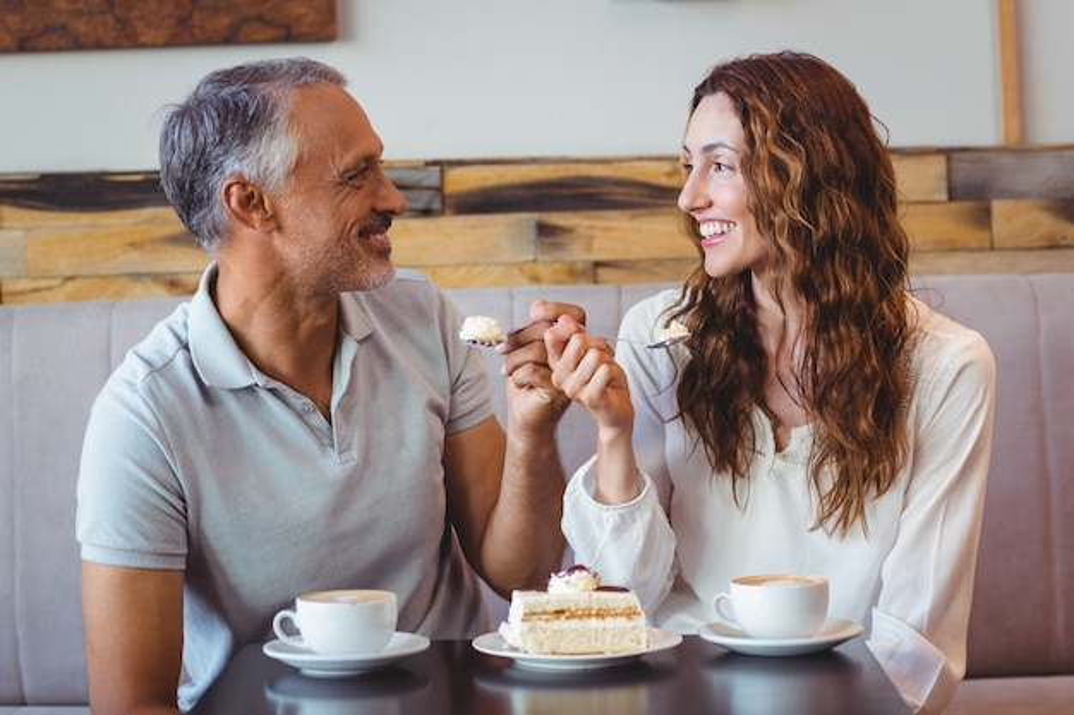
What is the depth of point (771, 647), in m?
1.293
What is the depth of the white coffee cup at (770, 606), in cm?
129.6
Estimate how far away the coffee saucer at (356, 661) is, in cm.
130.7
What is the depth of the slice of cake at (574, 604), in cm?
130.9
